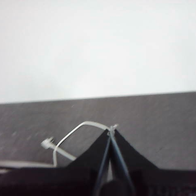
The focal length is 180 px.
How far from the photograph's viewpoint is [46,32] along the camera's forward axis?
718 mm

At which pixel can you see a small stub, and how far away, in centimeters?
(46, 143), 72.2 centimeters

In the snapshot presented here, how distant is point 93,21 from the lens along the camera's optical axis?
65.4 cm

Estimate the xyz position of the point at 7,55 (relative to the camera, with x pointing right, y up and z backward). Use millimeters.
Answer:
(-383, 180, -818)

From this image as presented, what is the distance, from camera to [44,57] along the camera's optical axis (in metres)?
0.79

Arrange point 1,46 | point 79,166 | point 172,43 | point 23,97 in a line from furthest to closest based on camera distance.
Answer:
point 23,97
point 1,46
point 172,43
point 79,166

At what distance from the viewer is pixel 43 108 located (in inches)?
36.11

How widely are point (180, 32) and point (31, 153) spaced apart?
0.70 metres

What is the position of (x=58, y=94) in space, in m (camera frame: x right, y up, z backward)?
(-0.194, 0.017, -0.921)

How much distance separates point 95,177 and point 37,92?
91.0 cm

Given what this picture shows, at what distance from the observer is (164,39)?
2.131ft

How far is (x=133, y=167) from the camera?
79 millimetres

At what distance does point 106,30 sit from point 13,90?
56.3 centimetres

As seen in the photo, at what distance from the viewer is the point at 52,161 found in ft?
2.22

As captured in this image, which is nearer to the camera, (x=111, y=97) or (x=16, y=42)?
(x=16, y=42)

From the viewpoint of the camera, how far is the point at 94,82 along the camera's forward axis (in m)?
0.83

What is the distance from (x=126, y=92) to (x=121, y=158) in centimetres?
76.0

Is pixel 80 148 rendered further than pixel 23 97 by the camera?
No
